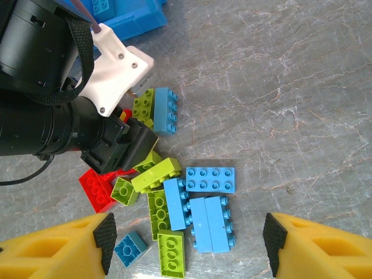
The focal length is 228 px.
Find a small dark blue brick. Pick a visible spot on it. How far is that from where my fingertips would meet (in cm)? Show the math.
Where the fingertips would meet: pixel (189, 223), depth: about 9.3 cm
Small dark blue brick: pixel (130, 247), depth: about 30.6 cm
Forward = object depth - fingertip depth = 30.6 - 9.3 = 21.3 cm
Right of the fingertips: about -7.9 cm
Down from the fingertips: about 11.4 cm
Distance = sqrt(forward^2 + right^2 + down^2) = sqrt(21.3^2 + (-7.9)^2 + 11.4^2) = 25.4 cm
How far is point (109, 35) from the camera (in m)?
0.220
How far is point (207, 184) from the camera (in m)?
0.292
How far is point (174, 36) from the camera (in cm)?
36.8
